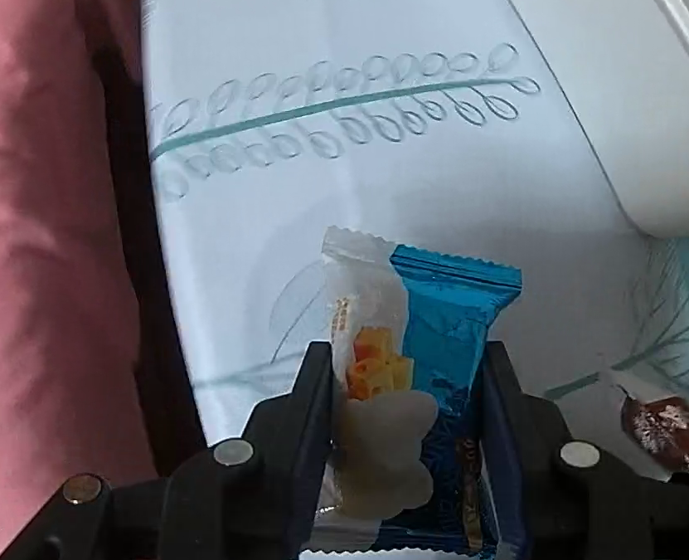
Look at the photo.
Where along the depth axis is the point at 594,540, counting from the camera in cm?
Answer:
5.5 centimeters
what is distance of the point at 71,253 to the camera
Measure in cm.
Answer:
37.7 centimeters
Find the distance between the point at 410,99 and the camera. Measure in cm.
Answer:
19.1 centimeters
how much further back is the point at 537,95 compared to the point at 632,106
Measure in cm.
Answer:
4.3 centimeters
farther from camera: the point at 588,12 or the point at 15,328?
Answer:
the point at 15,328
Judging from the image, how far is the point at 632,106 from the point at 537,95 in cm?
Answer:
5.1 centimeters
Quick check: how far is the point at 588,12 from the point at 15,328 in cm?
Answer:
38.8 centimeters
